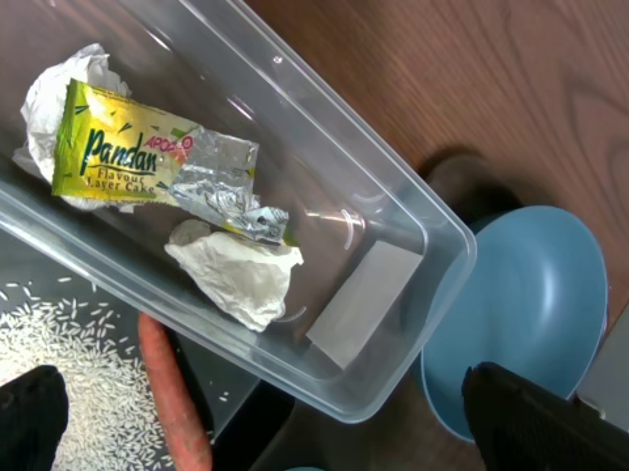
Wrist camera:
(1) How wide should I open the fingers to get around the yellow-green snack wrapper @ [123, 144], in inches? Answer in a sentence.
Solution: Width-wise, the yellow-green snack wrapper @ [123, 144] comes in at 2.6 inches.
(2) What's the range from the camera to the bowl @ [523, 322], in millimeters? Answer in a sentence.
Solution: The camera sees the bowl @ [523, 322] at a depth of 405 millimeters.
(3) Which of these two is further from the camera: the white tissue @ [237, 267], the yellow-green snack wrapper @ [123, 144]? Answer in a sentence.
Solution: Of the two, the white tissue @ [237, 267] and the yellow-green snack wrapper @ [123, 144], the farther is the white tissue.
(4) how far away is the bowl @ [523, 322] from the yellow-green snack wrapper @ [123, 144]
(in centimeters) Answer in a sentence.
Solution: distance from the yellow-green snack wrapper @ [123, 144] to the bowl @ [523, 322] is roughly 39.3 centimeters
